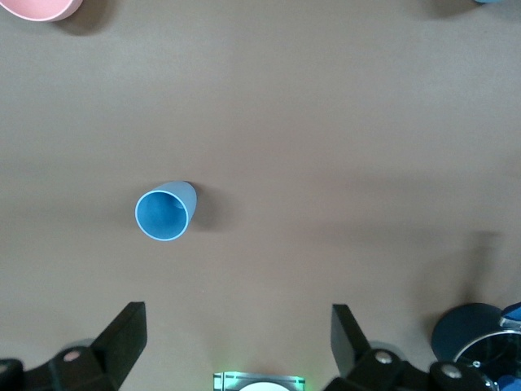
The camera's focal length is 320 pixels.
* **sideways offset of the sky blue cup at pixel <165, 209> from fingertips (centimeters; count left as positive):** 14.8
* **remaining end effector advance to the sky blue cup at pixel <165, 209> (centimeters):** 36.7
